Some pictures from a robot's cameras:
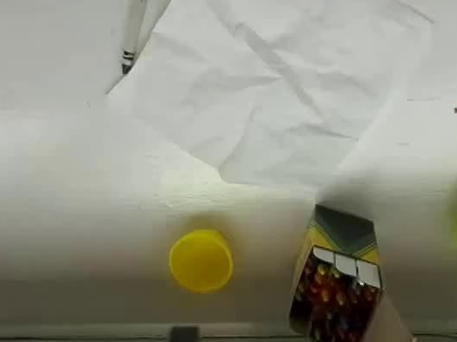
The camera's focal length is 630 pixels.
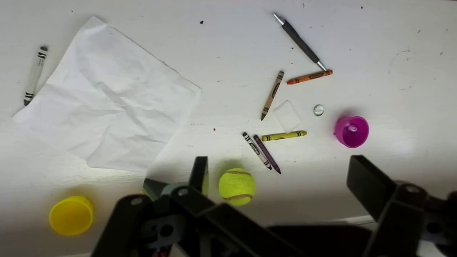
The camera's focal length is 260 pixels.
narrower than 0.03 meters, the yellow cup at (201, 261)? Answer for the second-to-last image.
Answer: No
